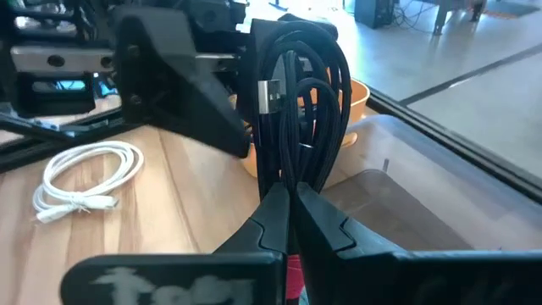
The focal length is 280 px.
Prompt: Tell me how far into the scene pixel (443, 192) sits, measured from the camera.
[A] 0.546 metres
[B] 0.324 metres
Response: [B] 0.324 metres

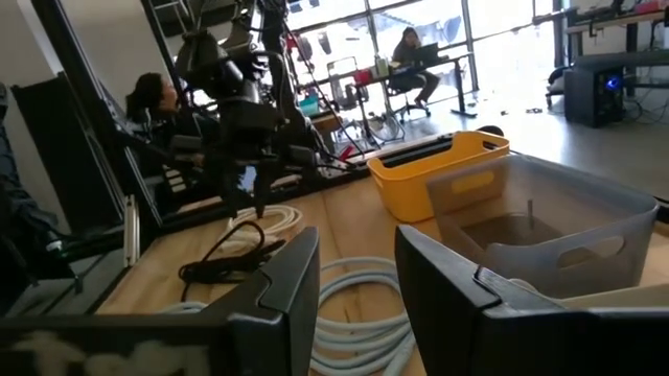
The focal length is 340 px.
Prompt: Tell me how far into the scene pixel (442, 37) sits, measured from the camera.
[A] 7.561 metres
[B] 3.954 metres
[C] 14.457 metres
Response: [B] 3.954 metres

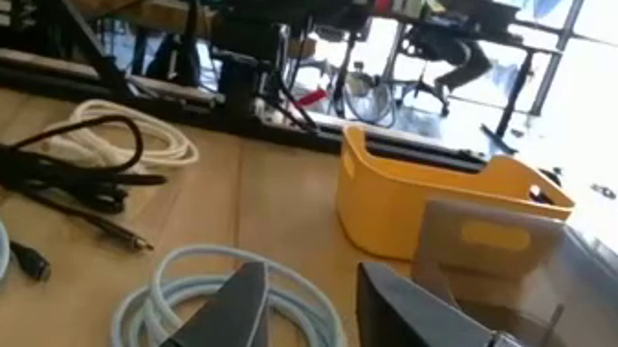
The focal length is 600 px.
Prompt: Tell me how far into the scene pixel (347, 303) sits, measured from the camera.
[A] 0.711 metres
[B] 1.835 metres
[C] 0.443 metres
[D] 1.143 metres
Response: [C] 0.443 metres

